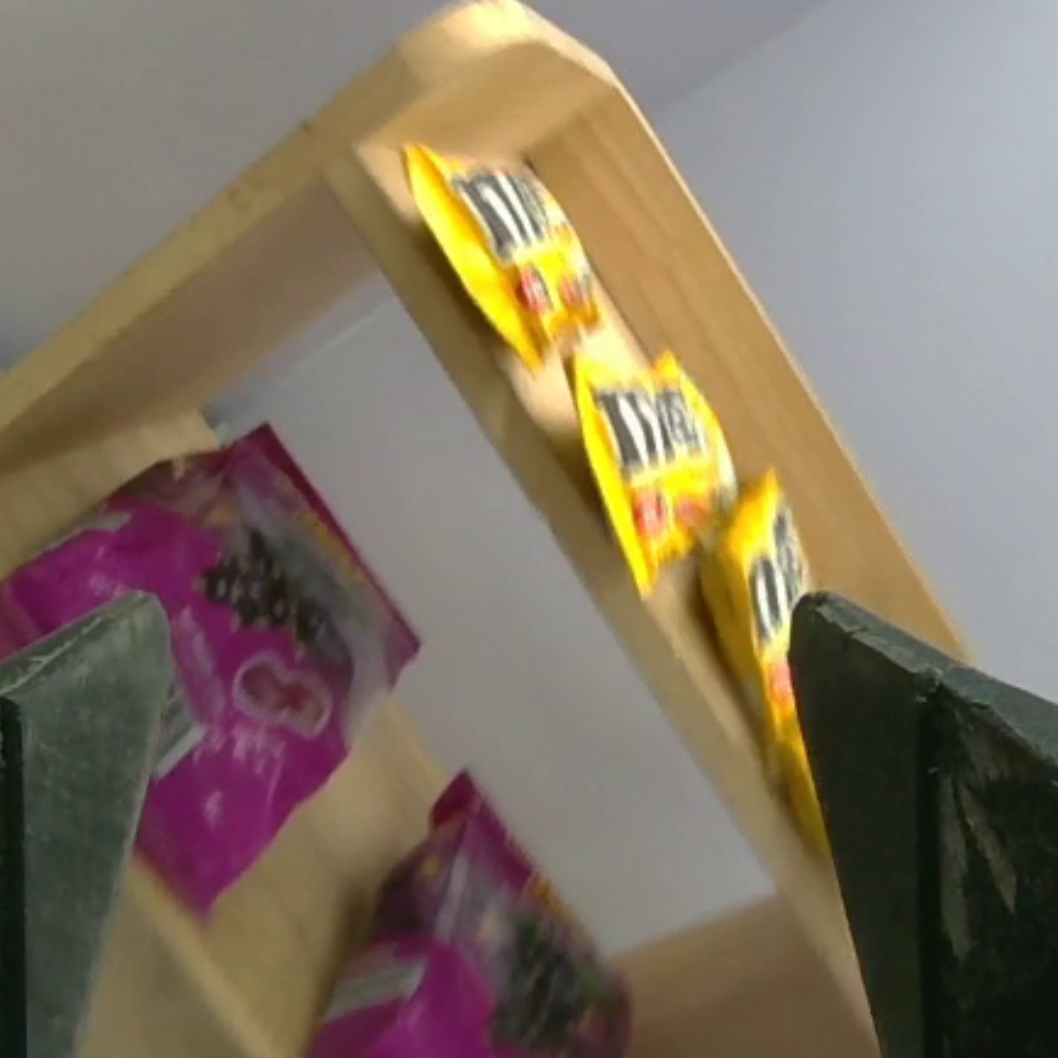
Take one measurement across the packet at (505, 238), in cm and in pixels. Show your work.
Real size ≈ 5.9 cm
Opposite edges: (451, 156), (572, 338)
Apparent size = √((572 - 451)² + (338 - 156)²) = 219 px
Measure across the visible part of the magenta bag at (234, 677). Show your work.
Real size ≈ 12.6 cm
Opposite edges: (99, 507), (320, 786)
Apparent size = √((320 - 99)² + (786 - 507)²) = 356 px
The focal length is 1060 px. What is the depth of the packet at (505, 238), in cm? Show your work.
Depth = focal length × real size / apparent size = 1060 × 5.9 / 219 = 28.6 cm
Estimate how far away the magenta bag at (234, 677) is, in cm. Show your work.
Depth = focal length × real size / apparent size = 1060 × 12.6 / 356 = 37.5 cm
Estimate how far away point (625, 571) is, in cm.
29.7
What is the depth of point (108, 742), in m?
0.12
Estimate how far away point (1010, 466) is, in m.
0.70
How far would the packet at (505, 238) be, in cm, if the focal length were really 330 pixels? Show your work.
Depth = focal length × real size / apparent size = 330 × 5.9 / 219 = 8.9 cm
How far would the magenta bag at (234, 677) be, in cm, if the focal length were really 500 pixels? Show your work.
Depth = focal length × real size / apparent size = 500 × 12.6 / 356 = 17.7 cm
